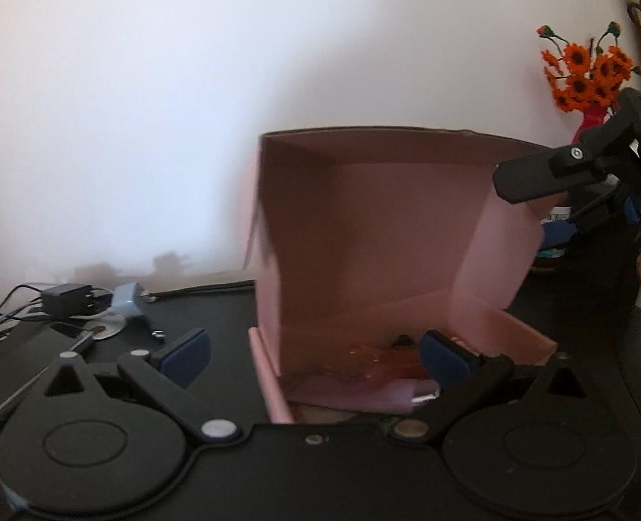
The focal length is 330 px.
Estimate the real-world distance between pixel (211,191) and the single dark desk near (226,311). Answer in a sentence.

In the real scene, pixel (211,191) and the single dark desk near (226,311) are separated by 16.5 cm, point to point.

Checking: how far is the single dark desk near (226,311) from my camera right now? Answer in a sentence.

In camera coordinates, the single dark desk near (226,311) has a depth of 36.3 cm.

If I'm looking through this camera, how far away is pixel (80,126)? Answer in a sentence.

The distance from the camera to pixel (80,126) is 33.0 cm.

